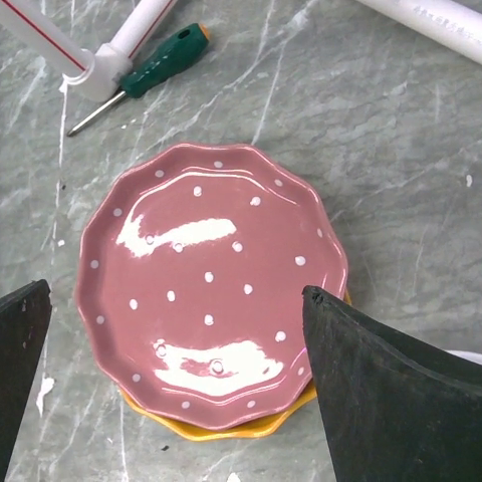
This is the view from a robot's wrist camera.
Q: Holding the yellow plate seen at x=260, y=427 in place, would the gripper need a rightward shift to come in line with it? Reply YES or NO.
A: YES
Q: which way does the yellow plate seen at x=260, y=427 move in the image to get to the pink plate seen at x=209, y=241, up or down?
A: up
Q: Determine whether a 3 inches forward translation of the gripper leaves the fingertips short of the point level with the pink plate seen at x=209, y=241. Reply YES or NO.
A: YES
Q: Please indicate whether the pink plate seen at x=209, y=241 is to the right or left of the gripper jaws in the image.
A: right
